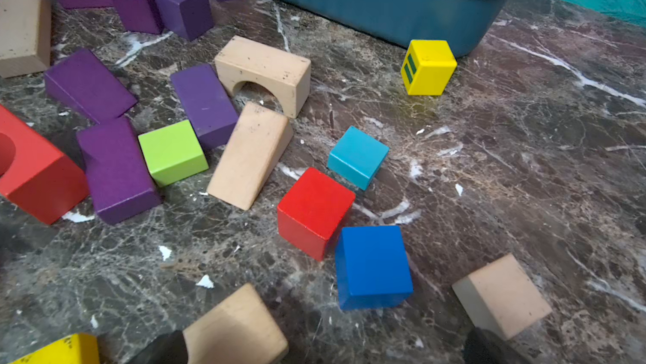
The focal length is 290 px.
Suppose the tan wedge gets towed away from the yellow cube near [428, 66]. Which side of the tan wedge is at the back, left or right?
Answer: Right
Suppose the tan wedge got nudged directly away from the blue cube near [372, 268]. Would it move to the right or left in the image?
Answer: Left
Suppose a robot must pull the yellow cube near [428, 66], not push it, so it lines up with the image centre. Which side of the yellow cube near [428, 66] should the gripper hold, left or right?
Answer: Left
